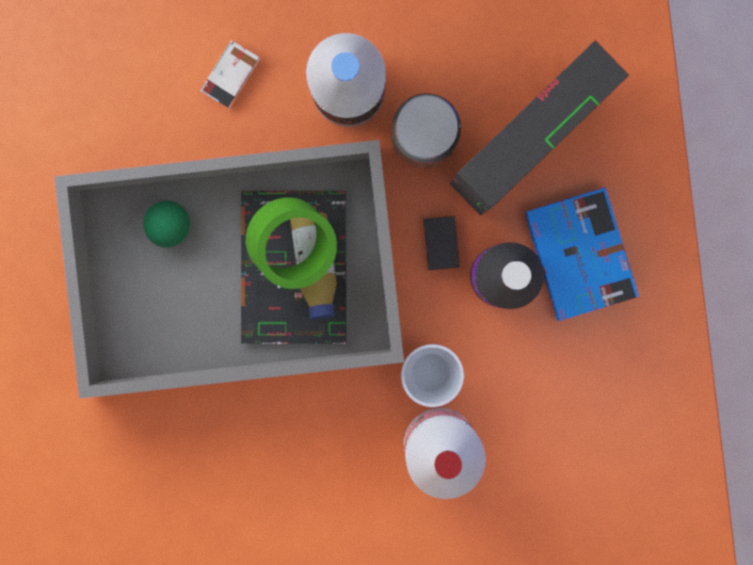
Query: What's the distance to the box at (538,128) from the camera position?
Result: About 2.42 m from the camera.
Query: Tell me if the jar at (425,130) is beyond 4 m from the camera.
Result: No
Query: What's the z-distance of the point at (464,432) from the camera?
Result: About 2.45 m from the camera.
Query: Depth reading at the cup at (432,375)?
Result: Somewhere near 2.69 m.
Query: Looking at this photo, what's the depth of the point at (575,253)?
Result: Somewhere near 2.65 m.
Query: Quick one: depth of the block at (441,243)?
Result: Close to 2.67 m.
